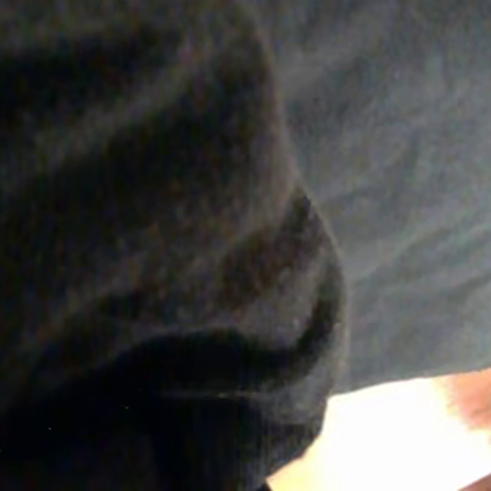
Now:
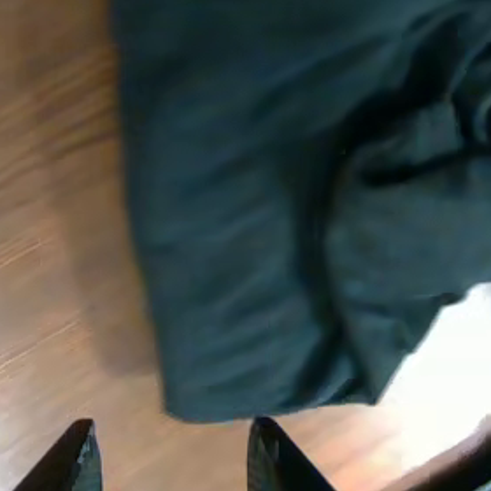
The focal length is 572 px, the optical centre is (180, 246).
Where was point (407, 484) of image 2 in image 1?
out of view
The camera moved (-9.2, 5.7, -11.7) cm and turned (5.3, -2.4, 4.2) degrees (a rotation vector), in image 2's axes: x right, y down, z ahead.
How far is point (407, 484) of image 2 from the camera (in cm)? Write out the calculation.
In image 1: out of view, so can't triangulate
Estimated depth ≈ 39.2 cm
